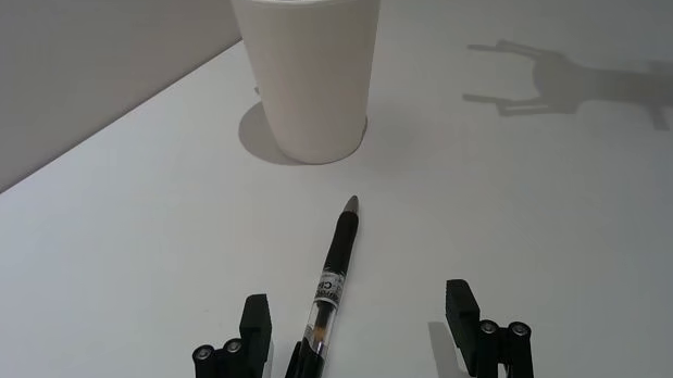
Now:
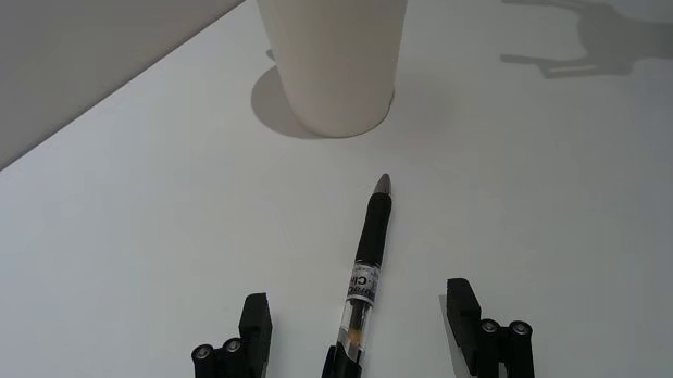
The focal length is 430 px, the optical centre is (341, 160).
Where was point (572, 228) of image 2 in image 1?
[517, 243]
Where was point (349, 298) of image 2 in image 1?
[316, 300]
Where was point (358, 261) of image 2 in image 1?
[326, 268]
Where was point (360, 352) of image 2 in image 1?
[323, 346]
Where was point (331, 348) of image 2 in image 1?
[297, 343]
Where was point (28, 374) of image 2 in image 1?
[27, 365]
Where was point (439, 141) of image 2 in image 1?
[405, 168]
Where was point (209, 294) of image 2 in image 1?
[193, 298]
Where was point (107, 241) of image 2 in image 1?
[102, 252]
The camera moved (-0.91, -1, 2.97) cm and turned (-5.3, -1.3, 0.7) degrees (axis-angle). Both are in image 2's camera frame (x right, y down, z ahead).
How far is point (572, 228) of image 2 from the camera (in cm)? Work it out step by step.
Same point in image 1: (517, 243)
Lens distortion: small
With the camera's turn undone = (517, 243) rotated by (5.3, 1.3, -0.7) degrees = (527, 201)
Disparity in x = 527 - 572 = -45 px
Pixels from centre = 527 - 341 = 186 px
Depth = (focal length * move right - pixels from centre * move ahead) / disparity = (430 * (-0.91) - 186 * 2.97) / (-45) = (-391.3 - 552.42) / (-45) = -943.72 / (-45) = 21.0 cm
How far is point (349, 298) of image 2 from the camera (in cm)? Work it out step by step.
Same point in image 1: (316, 300)
Lens distortion: small
With the camera's turn undone = (316, 300) rotated by (5.3, 1.3, -0.7) degrees = (328, 257)
Disparity in y = 257 - 298 = -41 px
Pixels from centre = 257 - 160 = 97 px
Depth = (focal length * move down - pixels from centre * move ahead) / disparity = (430 * (-1) - 97 * 2.97) / (-41) = (-430 - 288.09) / (-41) = -718.09 / (-41) = 17.5 cm
